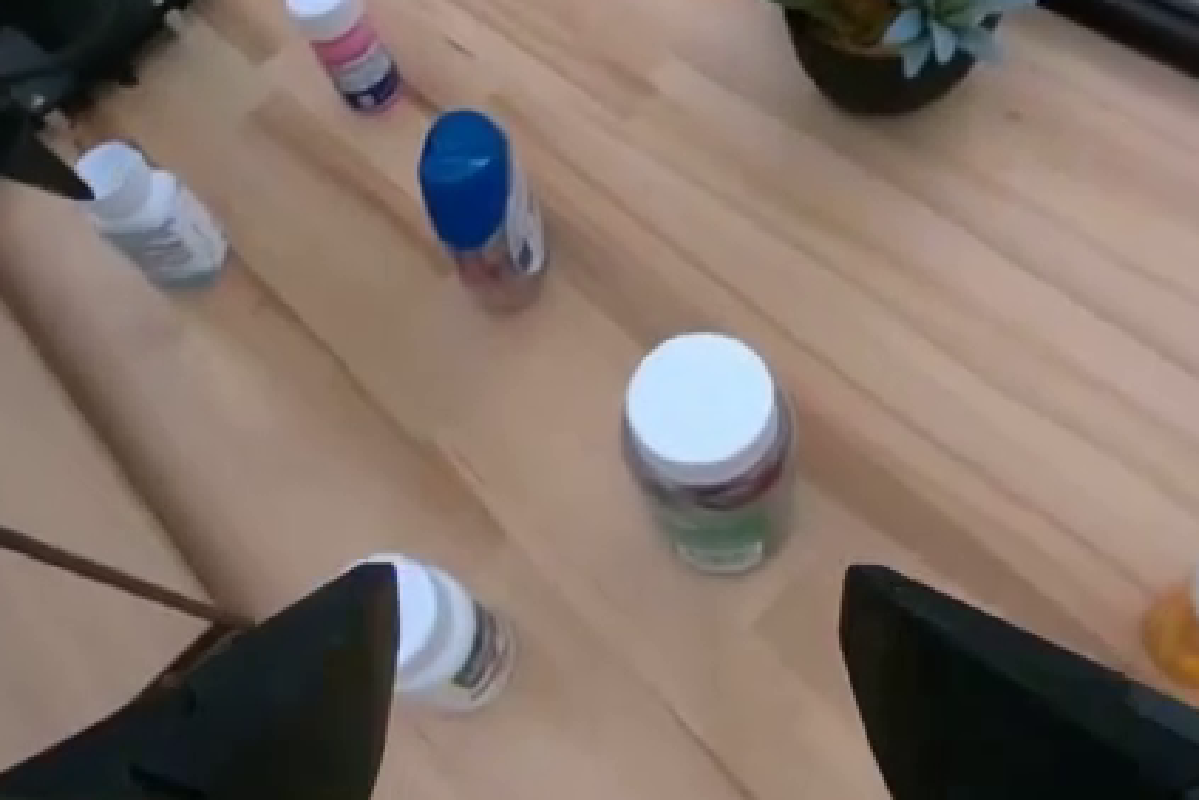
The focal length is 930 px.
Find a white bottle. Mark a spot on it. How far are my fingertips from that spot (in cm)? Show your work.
Where the fingertips would meet: at (631, 602), depth ≈ 10.9 cm
White bottle: at (143, 208), depth ≈ 48.9 cm
Ahead = object depth − fingertip depth = 48.9 − 10.9 = 38.0 cm
Right of the fingertips ≈ -22.2 cm
Down from the fingertips ≈ -14.4 cm
Total distance = √(ahead² + right² + down²) = √(38.0² + (-22.2)² + (-14.4)²) = 46.3 cm
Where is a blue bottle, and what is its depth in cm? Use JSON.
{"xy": [471, 177], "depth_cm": 40.5}
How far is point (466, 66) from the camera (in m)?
0.562
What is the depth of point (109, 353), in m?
0.542
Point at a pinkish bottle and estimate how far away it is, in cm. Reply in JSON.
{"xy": [327, 9], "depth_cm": 49.7}
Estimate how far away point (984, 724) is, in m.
0.079
